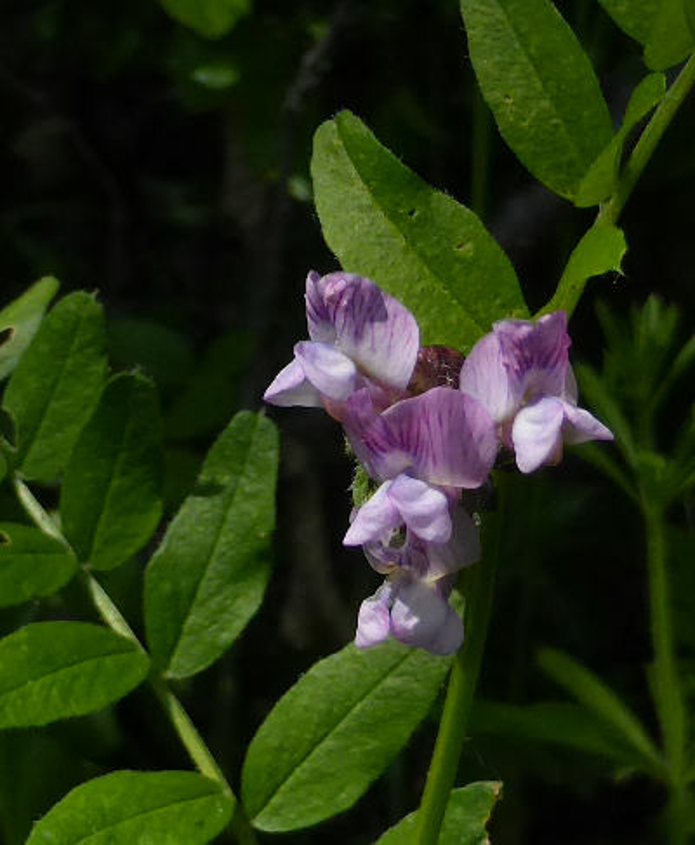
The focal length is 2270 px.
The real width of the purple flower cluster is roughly 1.1 in.
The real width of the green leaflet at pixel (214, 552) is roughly 0.4 in.
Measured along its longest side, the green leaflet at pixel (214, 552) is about 1.0 in.
